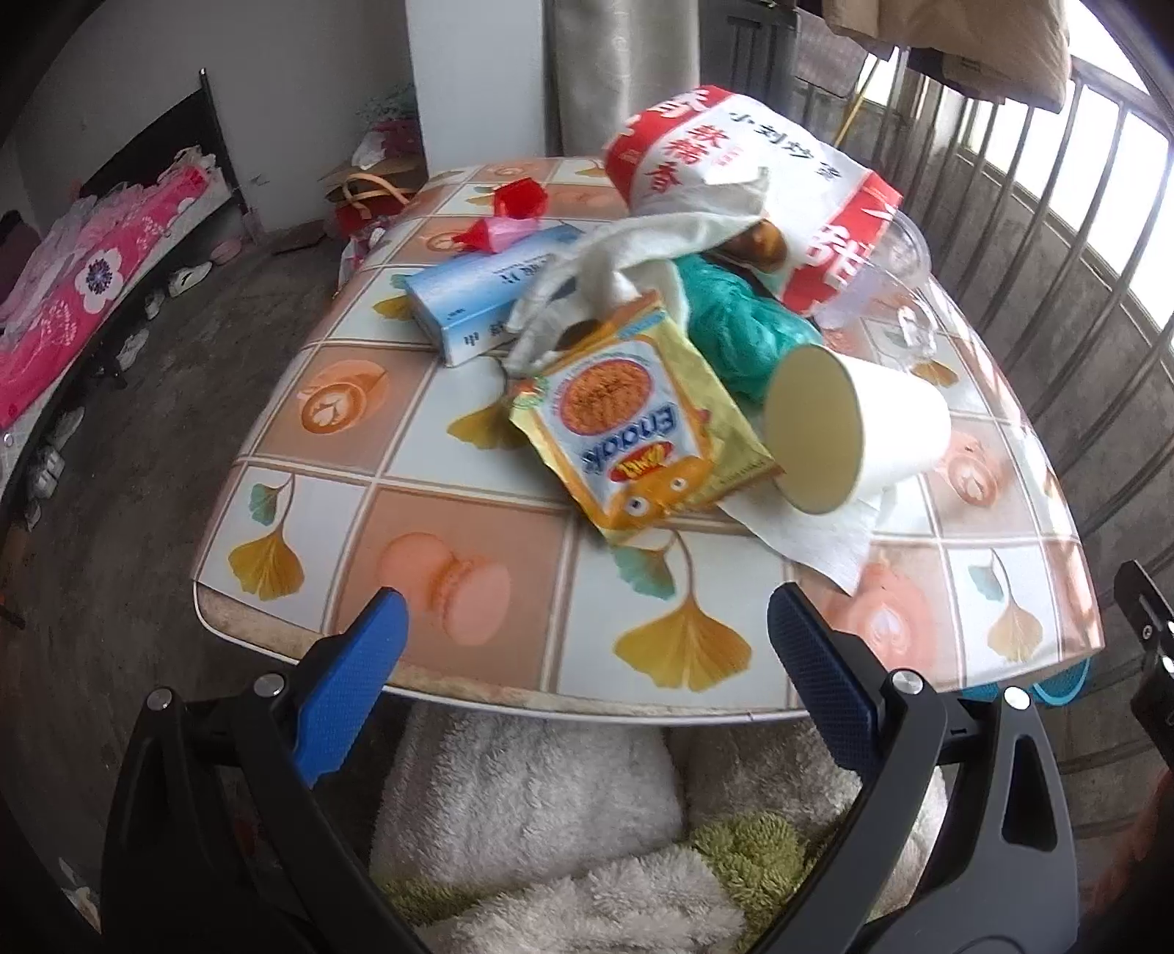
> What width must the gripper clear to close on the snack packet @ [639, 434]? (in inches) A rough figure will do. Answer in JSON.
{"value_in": 3}
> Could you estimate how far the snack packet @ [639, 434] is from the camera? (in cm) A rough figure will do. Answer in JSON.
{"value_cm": 19}
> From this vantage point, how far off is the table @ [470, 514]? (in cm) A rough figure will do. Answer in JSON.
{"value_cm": 20}
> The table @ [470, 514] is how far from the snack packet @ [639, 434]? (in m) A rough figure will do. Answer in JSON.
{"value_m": 0.08}
